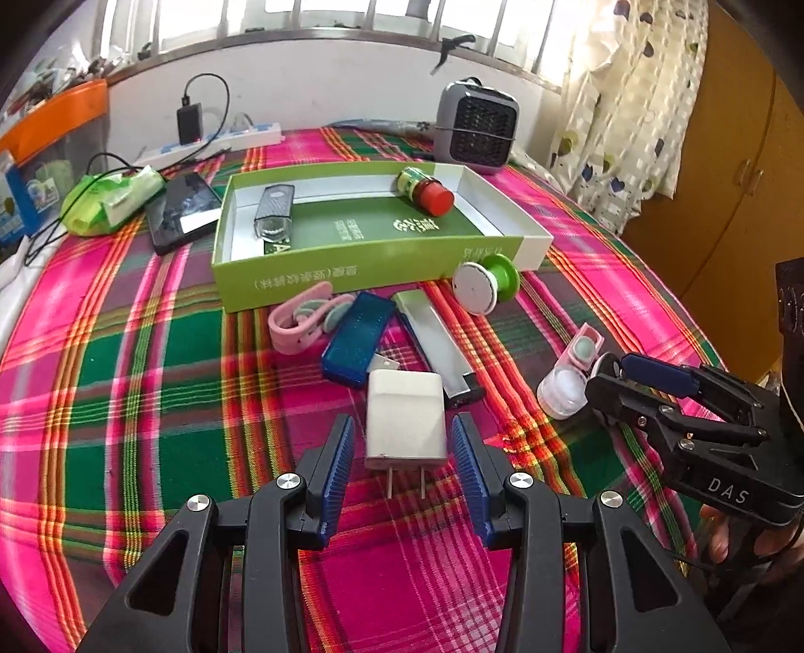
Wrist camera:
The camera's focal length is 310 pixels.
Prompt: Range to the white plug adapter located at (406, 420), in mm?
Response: 119 mm, roughly.

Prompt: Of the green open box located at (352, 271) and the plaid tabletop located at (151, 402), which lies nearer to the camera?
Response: Should be the plaid tabletop.

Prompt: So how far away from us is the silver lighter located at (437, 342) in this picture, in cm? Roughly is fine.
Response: About 16 cm.

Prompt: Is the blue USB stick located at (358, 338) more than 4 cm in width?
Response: no

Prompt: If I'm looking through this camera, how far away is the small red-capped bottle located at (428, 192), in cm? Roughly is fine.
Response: Roughly 25 cm.

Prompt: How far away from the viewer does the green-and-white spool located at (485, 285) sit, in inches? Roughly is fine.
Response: I'd estimate 7 in.

